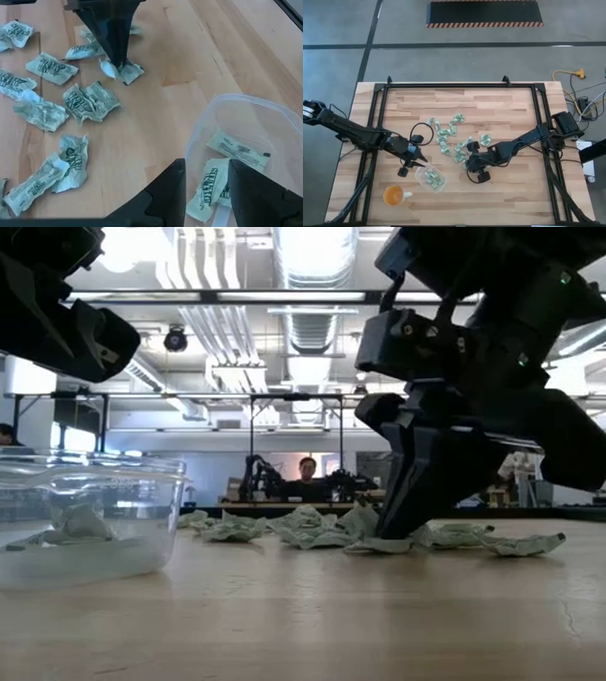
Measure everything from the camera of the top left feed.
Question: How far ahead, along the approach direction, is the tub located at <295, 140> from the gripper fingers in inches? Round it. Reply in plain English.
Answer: Around 5 inches forward.

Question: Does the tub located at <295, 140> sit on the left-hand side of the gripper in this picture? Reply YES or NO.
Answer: NO

